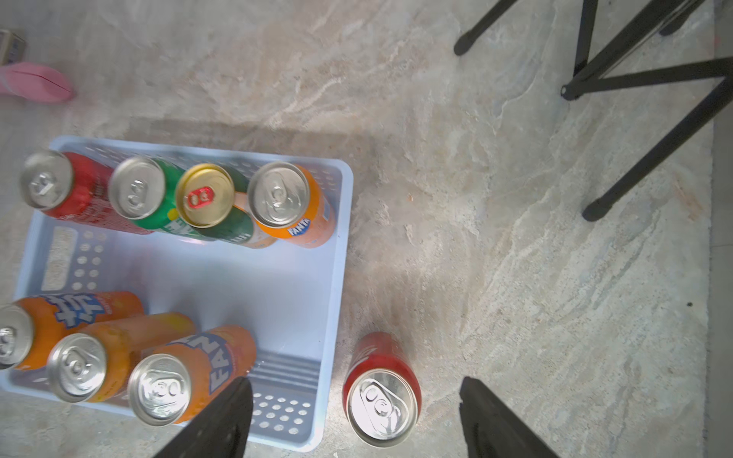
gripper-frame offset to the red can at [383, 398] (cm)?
Using the gripper's own axes, the move from the fingertips to the red can at [383, 398] is 2.1 centimetres right, 10.1 centimetres down and 6.5 centimetres forward.
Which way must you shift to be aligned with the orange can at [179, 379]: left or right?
Left.
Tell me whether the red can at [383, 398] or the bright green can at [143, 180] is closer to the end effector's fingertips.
Go with the red can.
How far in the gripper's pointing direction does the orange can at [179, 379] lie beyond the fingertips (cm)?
8.1 centimetres forward.
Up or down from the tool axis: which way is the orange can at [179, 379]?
In the gripper's own frame, pointing straight at the orange can at [179, 379] requires the gripper to move down.
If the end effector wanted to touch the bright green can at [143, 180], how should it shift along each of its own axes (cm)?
Move the gripper 19.6 centimetres left, 3.1 centimetres up and 17.1 centimetres forward.
